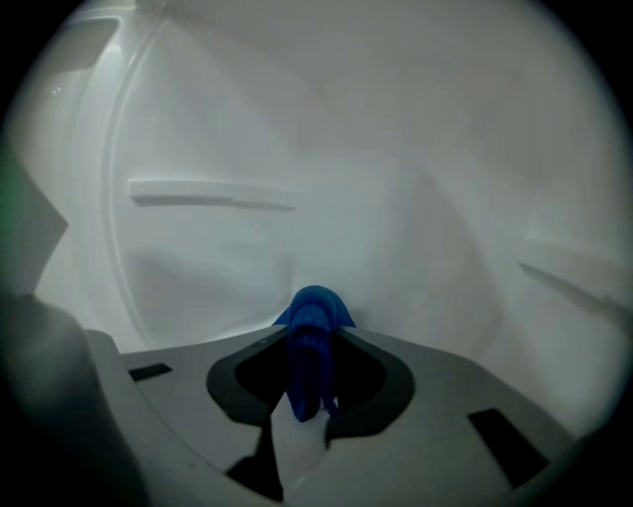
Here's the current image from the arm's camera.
please estimate depth for the point at <424, 272>
Roughly is fine. Answer: Approximately 90 mm.
what depth is the point at <390, 230> at
Roughly is fine. Answer: Approximately 101 mm.
Give me the range from the camera to the point at <372, 161>. Roughly is fine. Answer: Approximately 98 mm.
How far from the point at <299, 181> is the point at <372, 161>? Roughly is fine. Answer: Approximately 72 mm.
What's the camera's distance to the point at <299, 181>? Roughly is fine. Answer: Approximately 139 mm.
In this photo, does the point at <336, 120> lie less than 200 mm from the point the shot was taken from? Answer: Yes.
Camera-to-point at <183, 322> range? Roughly is fine. Answer: Approximately 103 mm.
